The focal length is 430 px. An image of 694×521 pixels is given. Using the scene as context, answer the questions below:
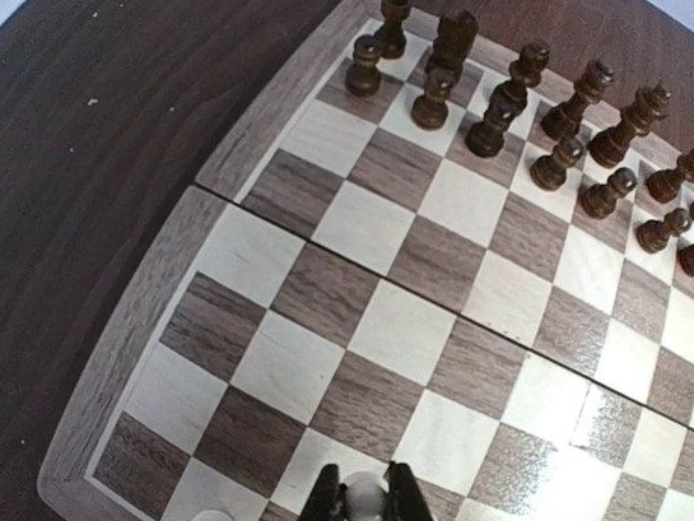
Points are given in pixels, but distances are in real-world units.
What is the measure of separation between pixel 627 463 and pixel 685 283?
0.089 metres

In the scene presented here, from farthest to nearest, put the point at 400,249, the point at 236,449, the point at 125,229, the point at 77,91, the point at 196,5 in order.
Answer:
the point at 196,5
the point at 77,91
the point at 125,229
the point at 400,249
the point at 236,449

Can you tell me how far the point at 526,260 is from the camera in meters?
0.158

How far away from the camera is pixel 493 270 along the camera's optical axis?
156mm

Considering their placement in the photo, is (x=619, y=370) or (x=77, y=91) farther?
(x=77, y=91)

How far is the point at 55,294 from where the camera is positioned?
171 mm

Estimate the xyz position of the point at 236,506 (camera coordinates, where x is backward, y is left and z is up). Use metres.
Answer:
(-0.127, 0.038, -0.084)

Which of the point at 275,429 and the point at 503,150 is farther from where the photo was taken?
the point at 503,150

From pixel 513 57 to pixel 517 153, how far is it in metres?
0.062

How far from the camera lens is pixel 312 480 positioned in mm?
131

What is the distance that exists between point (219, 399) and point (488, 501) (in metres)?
0.101

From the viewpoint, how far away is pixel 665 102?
0.130 m

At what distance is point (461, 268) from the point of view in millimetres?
156

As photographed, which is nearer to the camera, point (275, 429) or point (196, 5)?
point (275, 429)

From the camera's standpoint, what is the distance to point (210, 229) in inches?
6.15

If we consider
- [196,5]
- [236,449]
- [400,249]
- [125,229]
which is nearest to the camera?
[236,449]

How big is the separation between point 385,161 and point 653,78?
0.764ft

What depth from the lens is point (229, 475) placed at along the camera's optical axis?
13.0 centimetres

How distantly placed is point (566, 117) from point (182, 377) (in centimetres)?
18.8

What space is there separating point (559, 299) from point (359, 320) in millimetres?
79

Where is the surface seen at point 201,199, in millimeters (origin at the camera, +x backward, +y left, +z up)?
(-160, 57, 24)

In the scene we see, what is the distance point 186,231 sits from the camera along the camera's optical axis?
0.156m

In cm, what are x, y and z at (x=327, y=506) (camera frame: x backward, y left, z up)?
(-7.3, 0.4, -4.7)
